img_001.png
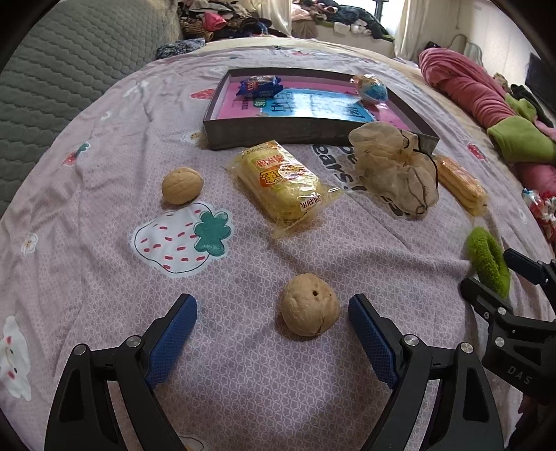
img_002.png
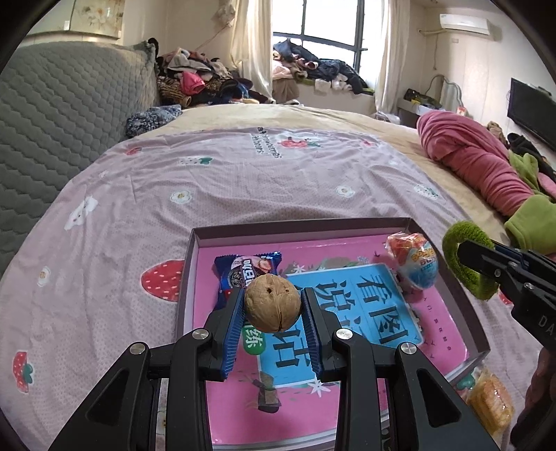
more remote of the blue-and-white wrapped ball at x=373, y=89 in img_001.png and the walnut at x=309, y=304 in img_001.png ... blue-and-white wrapped ball
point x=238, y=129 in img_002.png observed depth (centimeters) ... 59
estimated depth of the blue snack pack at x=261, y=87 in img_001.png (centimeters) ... 27
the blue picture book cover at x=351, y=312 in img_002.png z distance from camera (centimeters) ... 20
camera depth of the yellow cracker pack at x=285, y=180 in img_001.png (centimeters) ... 14
